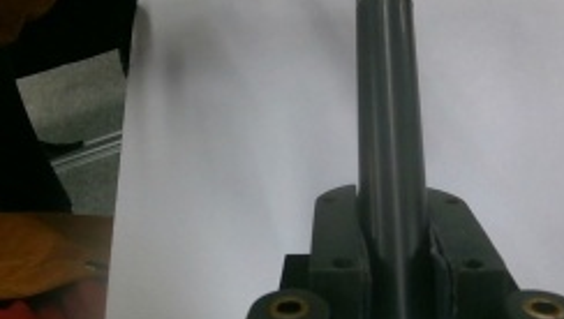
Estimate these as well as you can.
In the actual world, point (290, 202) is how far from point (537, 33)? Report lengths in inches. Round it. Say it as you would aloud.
six inches
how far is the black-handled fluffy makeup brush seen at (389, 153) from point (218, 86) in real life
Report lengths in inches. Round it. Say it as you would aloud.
nine inches
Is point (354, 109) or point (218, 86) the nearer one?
point (354, 109)
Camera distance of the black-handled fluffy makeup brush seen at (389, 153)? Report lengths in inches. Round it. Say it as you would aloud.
four inches
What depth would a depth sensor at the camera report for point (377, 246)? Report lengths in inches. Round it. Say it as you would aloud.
three inches
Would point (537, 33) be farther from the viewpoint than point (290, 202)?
yes
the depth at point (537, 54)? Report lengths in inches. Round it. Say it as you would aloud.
ten inches
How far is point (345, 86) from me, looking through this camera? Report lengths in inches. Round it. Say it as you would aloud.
ten inches
